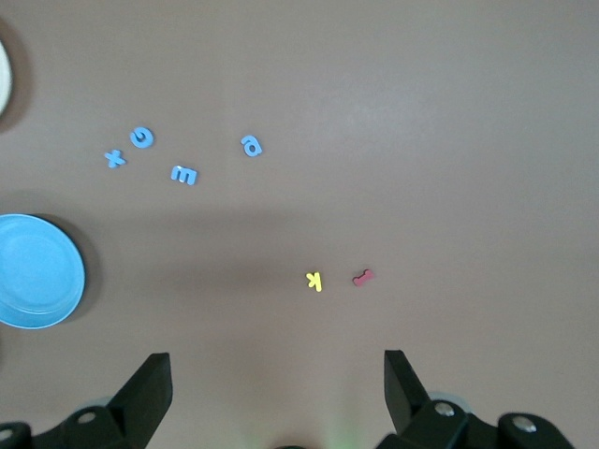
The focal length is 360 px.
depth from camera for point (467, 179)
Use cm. Roughly 58.0cm
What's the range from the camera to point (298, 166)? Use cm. Roughly 58.1cm
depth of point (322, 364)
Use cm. Roughly 64.5cm
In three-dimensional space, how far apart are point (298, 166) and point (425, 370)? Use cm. Roughly 42.6cm
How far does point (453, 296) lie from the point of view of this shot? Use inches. Roughly 24.3in
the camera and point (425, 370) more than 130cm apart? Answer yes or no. No
